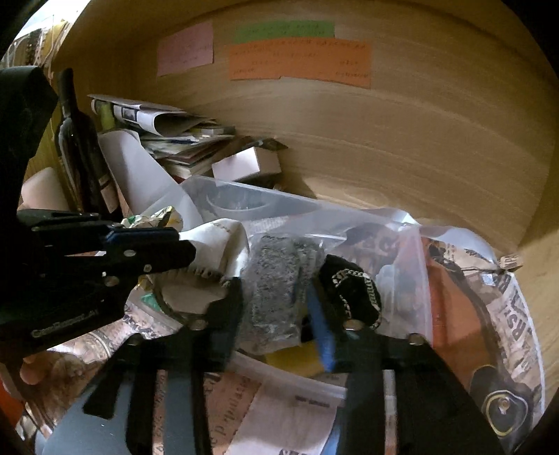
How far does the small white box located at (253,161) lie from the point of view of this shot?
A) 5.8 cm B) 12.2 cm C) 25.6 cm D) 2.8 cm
C)
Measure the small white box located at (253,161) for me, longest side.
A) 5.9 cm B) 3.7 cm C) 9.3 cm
C)
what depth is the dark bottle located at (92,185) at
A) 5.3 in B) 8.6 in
B)
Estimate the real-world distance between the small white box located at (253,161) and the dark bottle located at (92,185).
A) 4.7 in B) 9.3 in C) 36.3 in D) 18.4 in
B)
